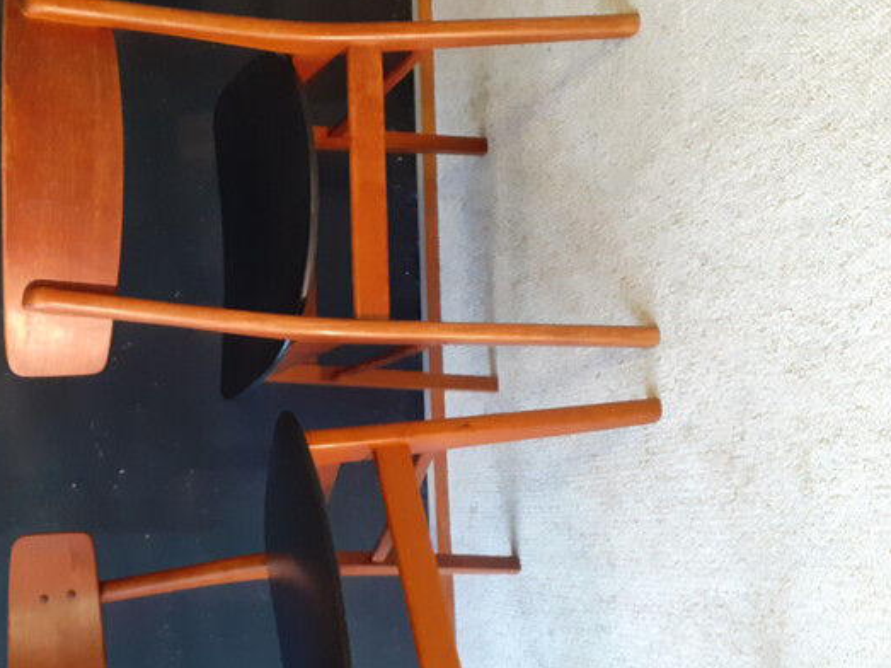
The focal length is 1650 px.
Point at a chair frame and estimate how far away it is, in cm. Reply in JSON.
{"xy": [433, 658], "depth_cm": 181.0}
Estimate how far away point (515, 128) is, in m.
2.408
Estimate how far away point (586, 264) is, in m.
2.197
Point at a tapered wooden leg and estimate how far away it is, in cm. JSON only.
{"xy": [331, 328], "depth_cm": 179.0}
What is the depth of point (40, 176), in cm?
163.8
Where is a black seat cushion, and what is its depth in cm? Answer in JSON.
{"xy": [312, 631], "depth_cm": 172.0}
